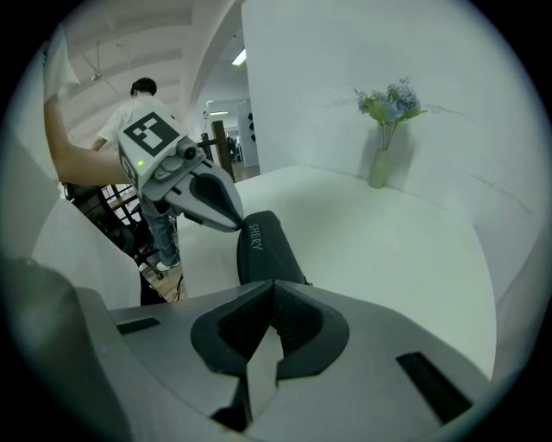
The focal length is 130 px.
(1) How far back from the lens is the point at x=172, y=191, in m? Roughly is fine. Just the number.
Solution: 0.13
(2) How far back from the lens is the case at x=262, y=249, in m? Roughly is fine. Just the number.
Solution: 0.14
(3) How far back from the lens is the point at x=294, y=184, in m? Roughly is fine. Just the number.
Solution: 0.45
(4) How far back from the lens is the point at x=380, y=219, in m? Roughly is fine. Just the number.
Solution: 0.24
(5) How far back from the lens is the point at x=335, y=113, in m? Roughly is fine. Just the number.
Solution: 0.40
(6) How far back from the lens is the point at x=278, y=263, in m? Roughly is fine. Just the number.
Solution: 0.13
